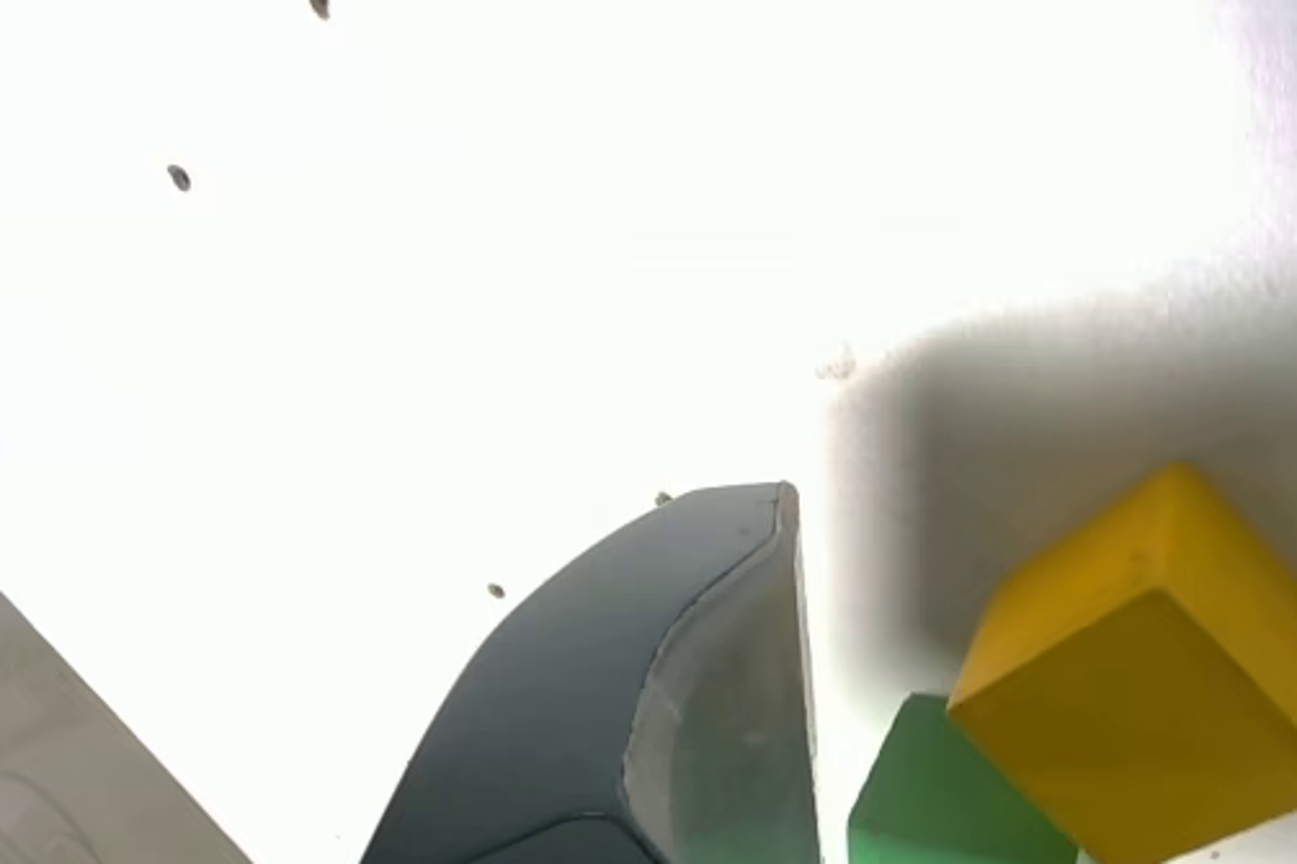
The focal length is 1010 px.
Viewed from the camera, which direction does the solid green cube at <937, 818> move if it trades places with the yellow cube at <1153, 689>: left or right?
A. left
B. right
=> B
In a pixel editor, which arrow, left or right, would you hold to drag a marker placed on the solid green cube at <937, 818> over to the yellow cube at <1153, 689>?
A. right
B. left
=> A
